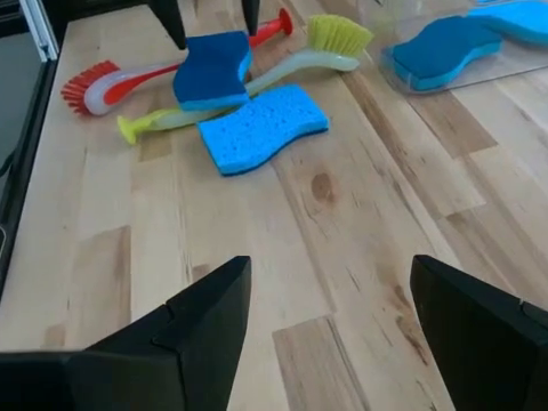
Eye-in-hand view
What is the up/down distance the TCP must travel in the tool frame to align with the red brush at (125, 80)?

The red brush at (125, 80) is 4.4 cm up.

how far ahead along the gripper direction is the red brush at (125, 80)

Still 30.8 cm.

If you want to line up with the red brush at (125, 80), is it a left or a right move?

Should be left.

